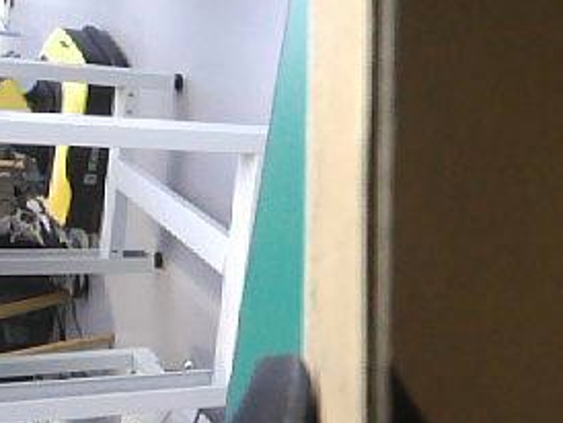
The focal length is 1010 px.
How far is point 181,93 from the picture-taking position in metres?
2.985

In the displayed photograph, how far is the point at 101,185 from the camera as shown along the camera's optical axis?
3.399 m

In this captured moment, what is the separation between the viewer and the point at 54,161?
3.491 m

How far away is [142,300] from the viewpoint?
310.6 cm

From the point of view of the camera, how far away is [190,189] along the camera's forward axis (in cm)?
272.9

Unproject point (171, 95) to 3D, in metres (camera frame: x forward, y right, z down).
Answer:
(3.039, -0.329, -0.349)

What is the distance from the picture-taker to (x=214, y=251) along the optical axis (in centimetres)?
235.1

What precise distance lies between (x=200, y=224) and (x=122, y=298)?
0.912 metres

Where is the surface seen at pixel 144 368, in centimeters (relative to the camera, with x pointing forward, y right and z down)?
(295.5, -39.0, 44.9)

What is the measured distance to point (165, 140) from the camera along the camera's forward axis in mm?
2017

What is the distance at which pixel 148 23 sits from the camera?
10.642 feet

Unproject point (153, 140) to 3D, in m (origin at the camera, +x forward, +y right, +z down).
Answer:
(2.009, -0.253, -0.141)

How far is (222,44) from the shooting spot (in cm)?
274.1

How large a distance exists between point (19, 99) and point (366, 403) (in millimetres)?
3417
